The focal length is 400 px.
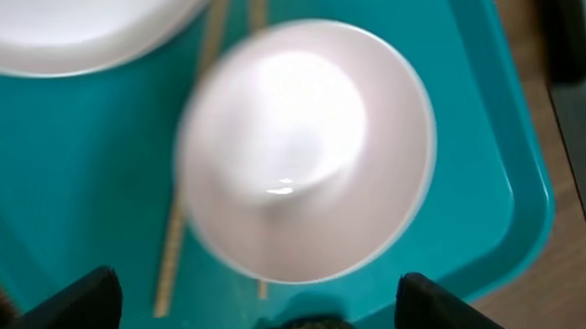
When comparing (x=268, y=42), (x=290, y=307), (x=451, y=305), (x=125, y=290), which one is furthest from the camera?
(x=290, y=307)

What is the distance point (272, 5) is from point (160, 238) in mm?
145

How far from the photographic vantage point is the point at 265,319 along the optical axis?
0.26m

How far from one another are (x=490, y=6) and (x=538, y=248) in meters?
0.15

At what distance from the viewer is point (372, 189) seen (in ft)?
0.74

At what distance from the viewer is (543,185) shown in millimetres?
248

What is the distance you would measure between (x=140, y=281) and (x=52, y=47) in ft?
0.46

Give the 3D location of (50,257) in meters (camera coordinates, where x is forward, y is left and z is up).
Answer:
(0.220, 0.139, -0.053)

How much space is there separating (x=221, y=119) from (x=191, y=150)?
2.3 centimetres

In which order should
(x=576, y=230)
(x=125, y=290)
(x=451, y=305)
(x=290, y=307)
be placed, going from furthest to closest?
(x=576, y=230) → (x=290, y=307) → (x=125, y=290) → (x=451, y=305)

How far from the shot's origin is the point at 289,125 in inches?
8.68

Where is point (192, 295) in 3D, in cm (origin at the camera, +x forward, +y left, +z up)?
(24.2, 6.2, -8.0)

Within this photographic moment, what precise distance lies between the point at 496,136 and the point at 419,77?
6.3 cm

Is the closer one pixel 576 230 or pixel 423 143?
pixel 423 143

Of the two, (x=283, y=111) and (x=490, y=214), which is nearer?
(x=283, y=111)

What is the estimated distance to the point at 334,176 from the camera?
0.23 meters

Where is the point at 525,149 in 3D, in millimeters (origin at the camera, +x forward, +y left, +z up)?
(244, -136, 9)

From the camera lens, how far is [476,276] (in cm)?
27.5

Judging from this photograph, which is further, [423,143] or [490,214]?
[490,214]

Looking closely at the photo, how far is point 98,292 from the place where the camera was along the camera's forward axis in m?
0.08

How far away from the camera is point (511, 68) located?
0.23 meters

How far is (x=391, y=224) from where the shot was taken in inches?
8.63

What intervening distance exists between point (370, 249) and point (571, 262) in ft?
0.54
